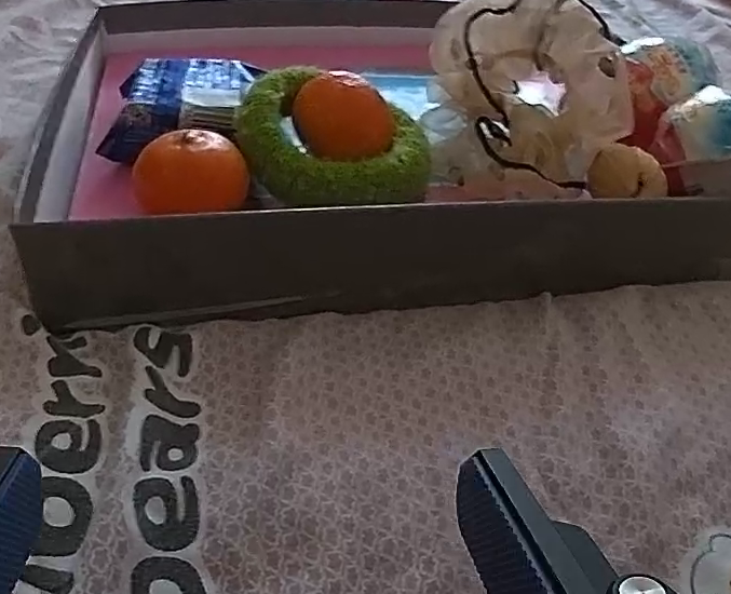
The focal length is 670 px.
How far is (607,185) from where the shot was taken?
0.234m

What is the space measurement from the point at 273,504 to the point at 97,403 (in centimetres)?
5.2

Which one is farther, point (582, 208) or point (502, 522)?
point (582, 208)

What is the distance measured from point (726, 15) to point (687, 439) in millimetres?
737

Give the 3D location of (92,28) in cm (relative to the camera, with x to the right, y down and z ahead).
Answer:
(-13.8, -14.0, 30.4)

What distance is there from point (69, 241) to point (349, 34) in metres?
0.257

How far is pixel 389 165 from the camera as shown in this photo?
22.3cm

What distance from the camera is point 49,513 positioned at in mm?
129

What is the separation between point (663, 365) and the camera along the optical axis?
194 mm

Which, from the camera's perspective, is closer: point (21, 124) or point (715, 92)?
point (715, 92)

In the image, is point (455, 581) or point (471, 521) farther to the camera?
point (455, 581)

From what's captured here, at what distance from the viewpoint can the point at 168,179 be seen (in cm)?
20.0

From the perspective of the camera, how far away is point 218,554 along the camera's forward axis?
133mm

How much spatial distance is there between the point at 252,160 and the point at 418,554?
0.457 feet

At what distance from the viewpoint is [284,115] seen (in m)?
0.231

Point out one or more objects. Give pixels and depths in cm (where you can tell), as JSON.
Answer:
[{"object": "blue packet", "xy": [176, 86], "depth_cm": 24.9}, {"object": "cream scrunchie", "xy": [532, 70], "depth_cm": 25.8}, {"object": "shallow grey box", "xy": [408, 254], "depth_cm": 19.5}, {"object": "green ring", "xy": [335, 180]}]

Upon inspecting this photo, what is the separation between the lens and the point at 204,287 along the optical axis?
0.185m

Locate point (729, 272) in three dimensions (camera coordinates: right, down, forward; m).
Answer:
(0.149, -0.009, 0.243)
